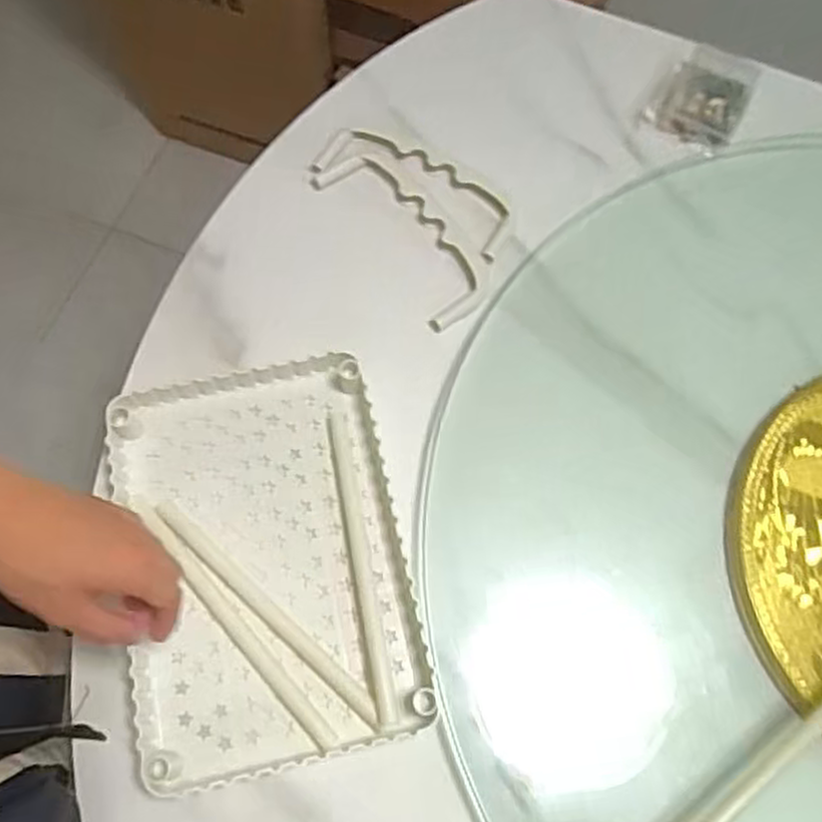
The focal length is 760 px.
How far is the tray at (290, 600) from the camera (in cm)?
55.0
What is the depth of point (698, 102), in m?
0.726
